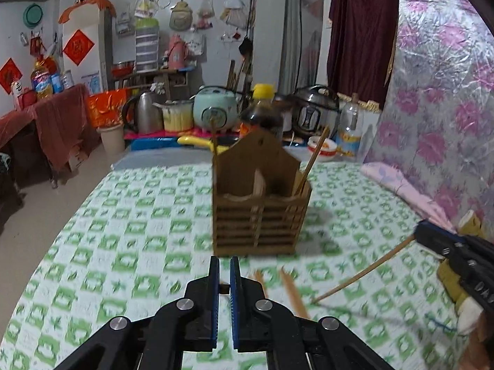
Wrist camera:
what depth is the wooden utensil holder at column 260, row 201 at It's roughly 11.8 in from the lens.
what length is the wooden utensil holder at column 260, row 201 Best guess, 8.1 in.
